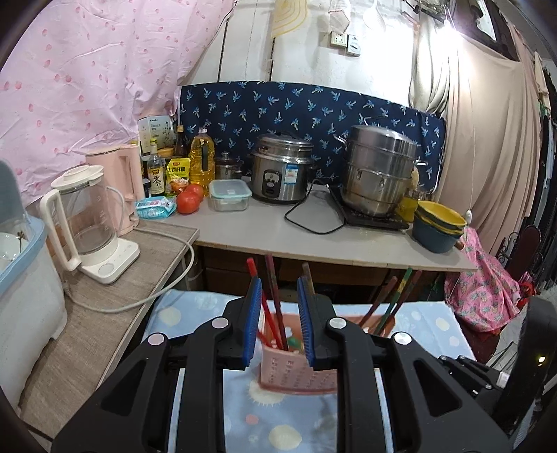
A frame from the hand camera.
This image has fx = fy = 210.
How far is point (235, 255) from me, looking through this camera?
Somewhere near 28.3 in.
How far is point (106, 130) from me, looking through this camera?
Somewhere near 19.5 in.
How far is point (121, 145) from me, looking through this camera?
Somewhere near 16.3 in.
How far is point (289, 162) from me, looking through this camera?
Somewhere near 30.0 in.
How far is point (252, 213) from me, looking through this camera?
Somewhere near 29.8 in.
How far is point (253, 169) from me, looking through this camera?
Somewhere near 32.7 in.
